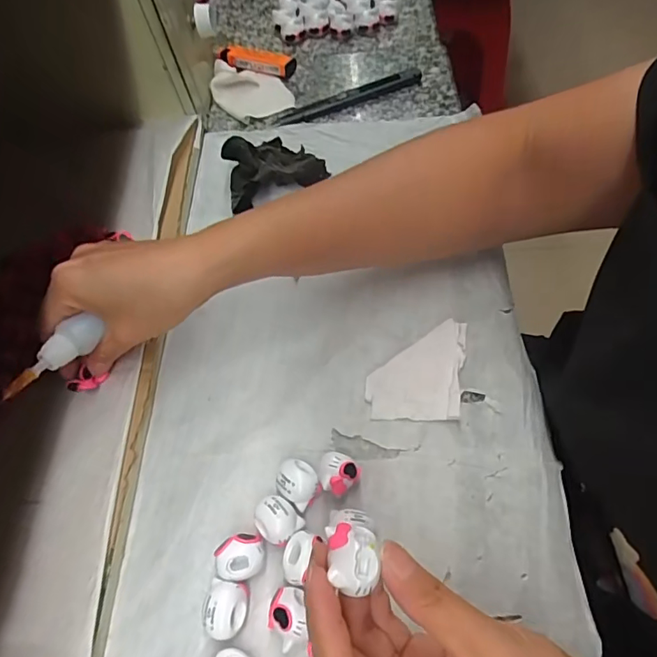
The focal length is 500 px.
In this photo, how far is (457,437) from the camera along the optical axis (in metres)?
0.29

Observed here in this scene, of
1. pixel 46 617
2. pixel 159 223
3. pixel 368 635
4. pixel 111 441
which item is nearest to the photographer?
pixel 368 635

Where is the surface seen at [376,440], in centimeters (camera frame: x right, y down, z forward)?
(2.9, 6.7, 29.6)

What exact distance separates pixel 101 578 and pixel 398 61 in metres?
0.49

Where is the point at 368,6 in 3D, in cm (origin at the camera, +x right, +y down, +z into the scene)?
(4.1, -33.2, 51.1)

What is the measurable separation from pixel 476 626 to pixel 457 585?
83 millimetres

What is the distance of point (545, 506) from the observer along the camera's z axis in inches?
10.58

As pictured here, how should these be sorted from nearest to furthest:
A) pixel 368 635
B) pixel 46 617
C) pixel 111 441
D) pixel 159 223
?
pixel 368 635
pixel 46 617
pixel 111 441
pixel 159 223

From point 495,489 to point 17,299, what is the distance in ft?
1.08

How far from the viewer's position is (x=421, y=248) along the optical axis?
31.2 cm

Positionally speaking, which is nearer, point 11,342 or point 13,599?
point 13,599

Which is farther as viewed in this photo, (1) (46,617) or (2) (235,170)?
(2) (235,170)

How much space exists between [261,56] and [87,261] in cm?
32.4

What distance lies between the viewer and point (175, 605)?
262 millimetres

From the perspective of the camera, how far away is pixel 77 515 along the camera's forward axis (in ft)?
0.91

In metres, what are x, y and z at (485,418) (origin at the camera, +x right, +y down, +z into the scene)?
(0.095, 0.054, 0.298)

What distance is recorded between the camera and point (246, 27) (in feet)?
1.79

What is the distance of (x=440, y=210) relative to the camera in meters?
0.29

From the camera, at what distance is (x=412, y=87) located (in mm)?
456

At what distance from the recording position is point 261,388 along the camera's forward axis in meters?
0.32

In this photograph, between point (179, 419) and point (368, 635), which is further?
point (179, 419)

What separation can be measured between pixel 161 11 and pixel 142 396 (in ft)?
0.95

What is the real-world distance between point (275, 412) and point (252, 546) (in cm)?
8.0
